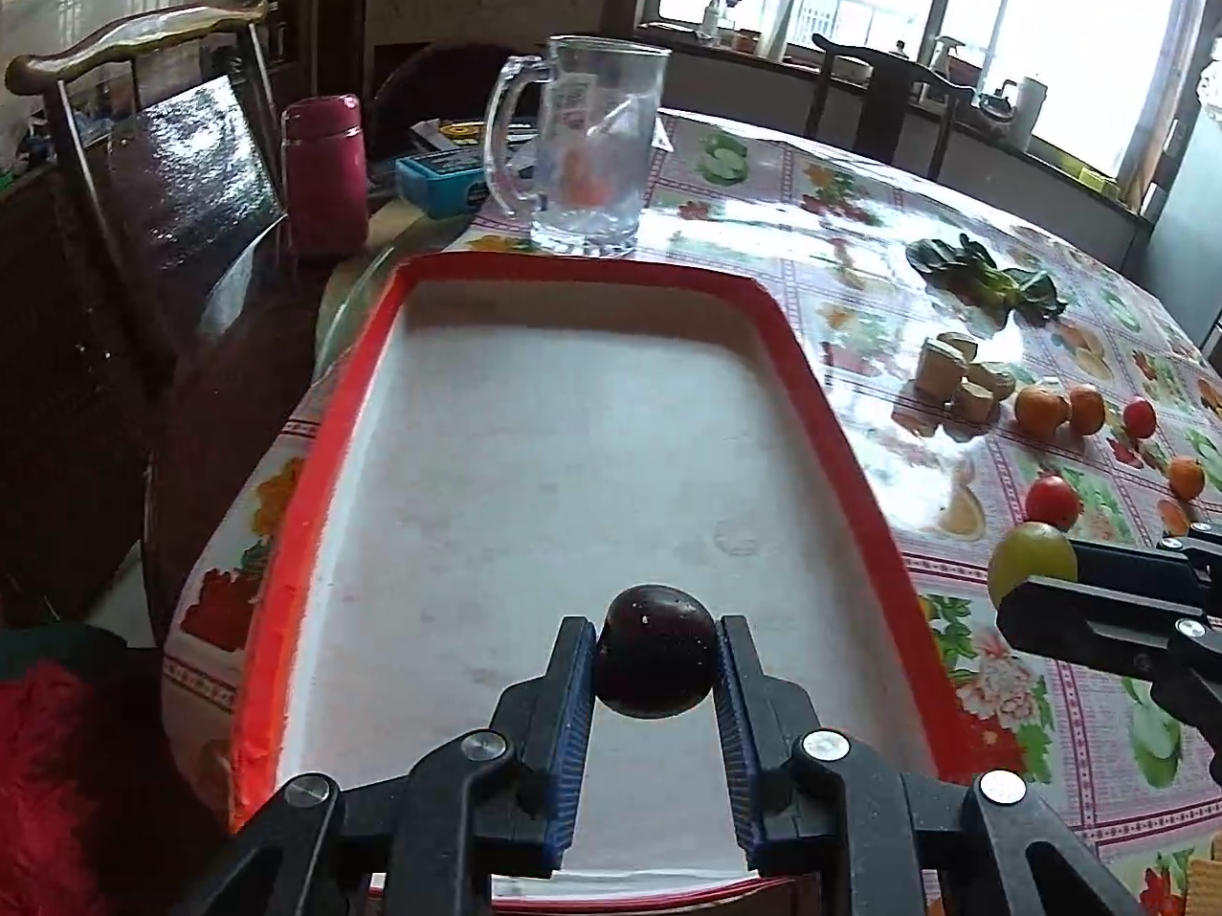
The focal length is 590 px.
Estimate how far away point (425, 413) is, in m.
0.250
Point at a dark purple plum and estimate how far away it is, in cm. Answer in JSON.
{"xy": [655, 651], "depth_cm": 11.0}
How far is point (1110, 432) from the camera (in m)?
0.362
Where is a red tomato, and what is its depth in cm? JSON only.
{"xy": [1052, 501], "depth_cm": 24.9}
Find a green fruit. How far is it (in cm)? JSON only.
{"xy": [1031, 560], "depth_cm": 12.3}
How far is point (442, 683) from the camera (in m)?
0.167
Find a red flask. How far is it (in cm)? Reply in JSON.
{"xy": [324, 175], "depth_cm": 35.9}
